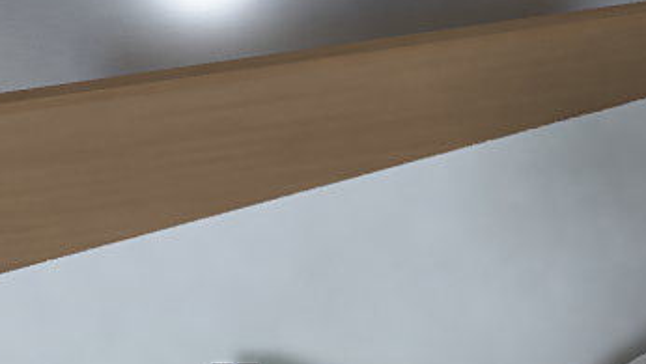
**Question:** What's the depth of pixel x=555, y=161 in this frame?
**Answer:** 0.107 meters

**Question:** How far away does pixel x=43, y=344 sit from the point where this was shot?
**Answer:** 0.115 meters

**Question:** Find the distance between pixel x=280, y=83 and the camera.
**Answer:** 0.101 meters

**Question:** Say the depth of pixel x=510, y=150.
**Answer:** 0.106 meters

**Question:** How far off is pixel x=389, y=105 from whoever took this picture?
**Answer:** 0.103 meters

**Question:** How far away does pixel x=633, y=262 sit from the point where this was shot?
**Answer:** 0.115 meters

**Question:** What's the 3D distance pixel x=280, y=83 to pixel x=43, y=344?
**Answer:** 0.076 meters

